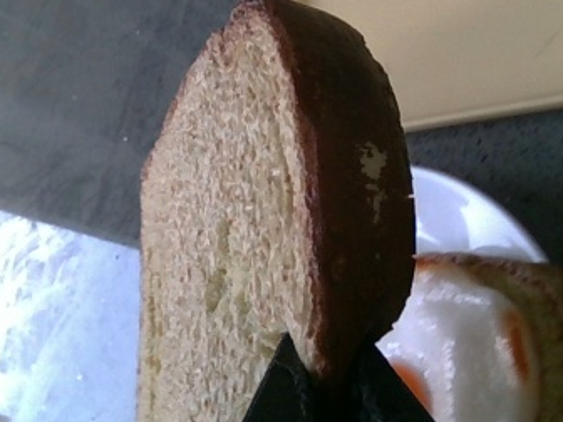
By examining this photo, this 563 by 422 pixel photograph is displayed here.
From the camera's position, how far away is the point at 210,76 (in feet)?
0.447

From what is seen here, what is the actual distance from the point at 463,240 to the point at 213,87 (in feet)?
0.497

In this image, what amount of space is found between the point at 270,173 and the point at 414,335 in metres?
0.137

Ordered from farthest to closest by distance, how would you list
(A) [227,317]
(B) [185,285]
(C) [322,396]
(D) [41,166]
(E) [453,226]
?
(D) [41,166] > (E) [453,226] > (B) [185,285] > (A) [227,317] > (C) [322,396]

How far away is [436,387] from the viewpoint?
0.697 ft

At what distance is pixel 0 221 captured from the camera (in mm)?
682

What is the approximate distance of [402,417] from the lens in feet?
0.258

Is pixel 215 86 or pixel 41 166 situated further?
pixel 41 166

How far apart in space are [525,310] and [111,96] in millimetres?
458

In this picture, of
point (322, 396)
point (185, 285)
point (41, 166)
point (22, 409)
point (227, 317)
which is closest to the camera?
point (322, 396)

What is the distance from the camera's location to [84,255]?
53.4cm

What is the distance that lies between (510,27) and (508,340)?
15.9 centimetres

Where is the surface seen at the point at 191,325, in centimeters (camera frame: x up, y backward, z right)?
(-2.4, -14.2, -1.9)

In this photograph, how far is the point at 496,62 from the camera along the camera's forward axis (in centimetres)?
29.5

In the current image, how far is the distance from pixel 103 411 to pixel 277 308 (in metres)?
0.394

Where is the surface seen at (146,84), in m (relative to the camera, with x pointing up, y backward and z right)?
(0.103, -0.540, -0.110)

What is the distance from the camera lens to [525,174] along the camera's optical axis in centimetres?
27.1

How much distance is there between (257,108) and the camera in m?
0.111

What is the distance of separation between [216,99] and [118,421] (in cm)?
35.7

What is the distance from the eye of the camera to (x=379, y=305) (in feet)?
0.302

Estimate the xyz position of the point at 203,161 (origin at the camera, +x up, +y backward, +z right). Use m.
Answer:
(0.010, -0.138, -0.016)

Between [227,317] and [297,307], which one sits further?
[227,317]

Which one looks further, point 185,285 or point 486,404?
point 486,404
